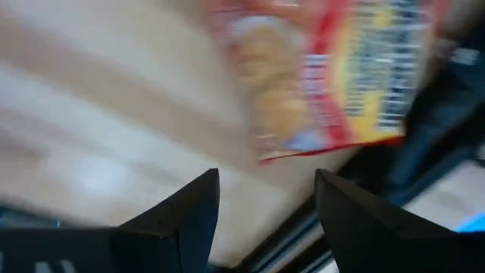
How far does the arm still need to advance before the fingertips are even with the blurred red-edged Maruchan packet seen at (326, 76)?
5.3 cm
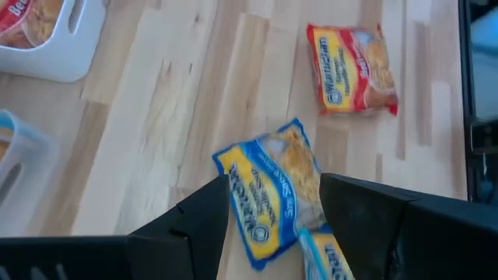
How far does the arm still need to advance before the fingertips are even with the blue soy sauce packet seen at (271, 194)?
15.0 cm
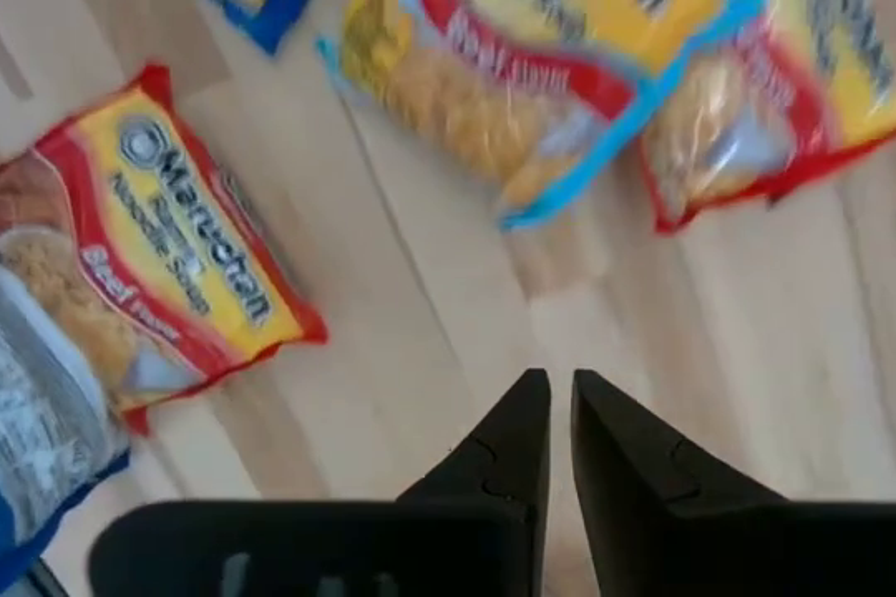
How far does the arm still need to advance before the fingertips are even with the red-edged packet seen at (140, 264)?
12.7 cm
